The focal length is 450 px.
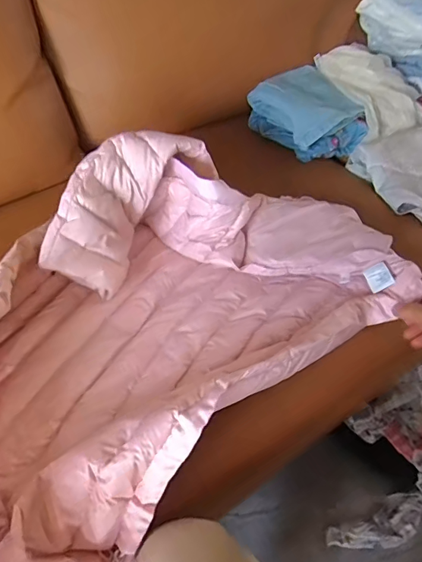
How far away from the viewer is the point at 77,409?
0.48 meters

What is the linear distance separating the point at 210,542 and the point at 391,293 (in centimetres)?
35.4

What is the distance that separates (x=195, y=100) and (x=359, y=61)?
0.33 metres

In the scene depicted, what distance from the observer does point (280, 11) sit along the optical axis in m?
0.88

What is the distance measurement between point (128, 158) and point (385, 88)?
54.2 centimetres

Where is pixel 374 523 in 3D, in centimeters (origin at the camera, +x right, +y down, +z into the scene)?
(27.8, 41.2, 76.2)

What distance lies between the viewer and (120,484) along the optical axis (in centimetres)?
38.4

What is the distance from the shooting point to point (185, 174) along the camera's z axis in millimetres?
576

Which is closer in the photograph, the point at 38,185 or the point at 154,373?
the point at 154,373

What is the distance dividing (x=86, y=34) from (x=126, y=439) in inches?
26.99

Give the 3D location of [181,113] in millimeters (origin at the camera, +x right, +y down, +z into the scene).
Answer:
(-62, -356, 949)

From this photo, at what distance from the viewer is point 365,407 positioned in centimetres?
77.7

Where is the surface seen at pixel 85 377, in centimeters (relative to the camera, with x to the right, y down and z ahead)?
(-14.2, 10.9, 50.5)

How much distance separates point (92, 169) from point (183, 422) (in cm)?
33.7

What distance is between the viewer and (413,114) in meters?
0.82

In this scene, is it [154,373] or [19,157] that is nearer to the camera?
[154,373]

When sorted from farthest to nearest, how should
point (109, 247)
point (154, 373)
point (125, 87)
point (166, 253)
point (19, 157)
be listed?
point (125, 87) → point (19, 157) → point (166, 253) → point (109, 247) → point (154, 373)

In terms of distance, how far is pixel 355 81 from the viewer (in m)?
0.85

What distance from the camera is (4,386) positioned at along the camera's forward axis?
491 millimetres

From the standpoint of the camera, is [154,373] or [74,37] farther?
[74,37]

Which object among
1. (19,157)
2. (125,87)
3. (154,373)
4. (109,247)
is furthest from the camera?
(125,87)

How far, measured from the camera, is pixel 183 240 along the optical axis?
2.067 feet

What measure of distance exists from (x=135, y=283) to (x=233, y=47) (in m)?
0.58
